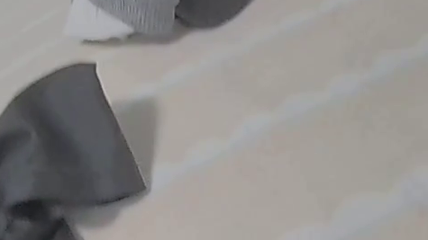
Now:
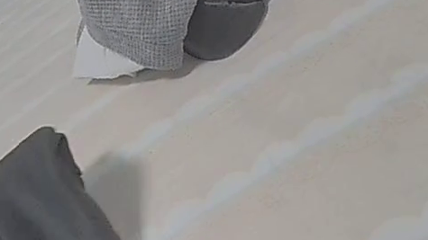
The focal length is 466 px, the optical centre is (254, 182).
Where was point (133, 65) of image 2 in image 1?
[124, 27]
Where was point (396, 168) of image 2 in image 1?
[369, 146]
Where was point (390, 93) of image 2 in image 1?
[372, 73]
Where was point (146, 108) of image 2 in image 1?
[132, 71]
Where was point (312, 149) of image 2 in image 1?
[290, 121]
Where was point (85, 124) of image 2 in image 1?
hidden
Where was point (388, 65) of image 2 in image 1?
[373, 47]
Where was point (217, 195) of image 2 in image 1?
[193, 159]
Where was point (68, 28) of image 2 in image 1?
out of view
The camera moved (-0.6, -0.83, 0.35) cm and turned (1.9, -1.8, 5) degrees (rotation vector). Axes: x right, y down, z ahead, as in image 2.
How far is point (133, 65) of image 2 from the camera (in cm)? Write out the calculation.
In image 1: (124, 27)
Lens distortion: too large to triangulate
Estimated depth ≈ 32.3 cm
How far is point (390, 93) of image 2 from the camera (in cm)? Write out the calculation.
In image 1: (372, 73)
Lens distortion: small
Corrected for the turn = (372, 73) rotated by (-1.9, 1.8, -5) degrees = (377, 78)
Parallax in y = 78 - 93 = -15 px
Pixels from centre = 78 - 182 = -104 px
Depth = (focal length · move down - pixels from centre · move ahead) / parallax = (466 · (-0.83) - (-104) · 0.35) / (-15) = (-386.78 - (-36.4)) / (-15) = -350.38 / (-15) = 23.4 cm
